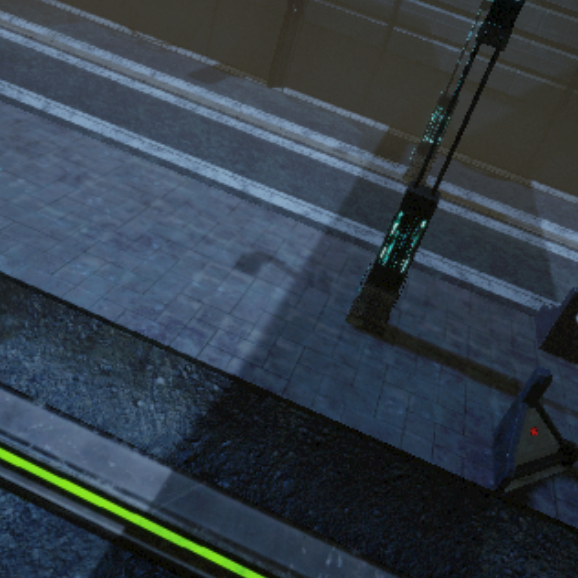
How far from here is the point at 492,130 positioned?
1933 centimetres

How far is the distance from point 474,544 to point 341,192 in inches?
339

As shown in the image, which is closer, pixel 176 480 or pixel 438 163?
pixel 176 480

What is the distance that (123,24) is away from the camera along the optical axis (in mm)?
21326

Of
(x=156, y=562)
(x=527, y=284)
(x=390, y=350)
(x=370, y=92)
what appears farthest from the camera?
(x=370, y=92)

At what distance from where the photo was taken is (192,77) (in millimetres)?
18314

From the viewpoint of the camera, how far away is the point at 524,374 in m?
9.87

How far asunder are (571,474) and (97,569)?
6.19 meters

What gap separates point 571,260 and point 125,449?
12.2 metres

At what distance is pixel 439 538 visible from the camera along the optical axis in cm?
753

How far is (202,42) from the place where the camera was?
817 inches

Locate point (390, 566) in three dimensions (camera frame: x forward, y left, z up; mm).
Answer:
(6666, -1127, -3046)

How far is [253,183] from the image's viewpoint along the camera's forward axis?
13.0 meters

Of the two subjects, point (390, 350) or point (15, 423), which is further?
point (390, 350)

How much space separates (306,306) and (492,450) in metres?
3.52

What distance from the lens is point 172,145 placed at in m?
13.5

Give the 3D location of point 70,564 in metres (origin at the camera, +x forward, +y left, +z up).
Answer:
(6.43, 2.33, -2.91)

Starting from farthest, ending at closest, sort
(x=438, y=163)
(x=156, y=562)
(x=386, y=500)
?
1. (x=438, y=163)
2. (x=386, y=500)
3. (x=156, y=562)

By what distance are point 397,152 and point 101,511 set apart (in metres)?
14.1

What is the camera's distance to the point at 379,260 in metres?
9.32

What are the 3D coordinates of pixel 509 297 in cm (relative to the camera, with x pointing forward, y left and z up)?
(1203, -453, -13)

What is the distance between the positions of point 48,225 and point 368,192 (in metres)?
7.89

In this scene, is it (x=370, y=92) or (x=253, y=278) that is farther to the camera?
(x=370, y=92)
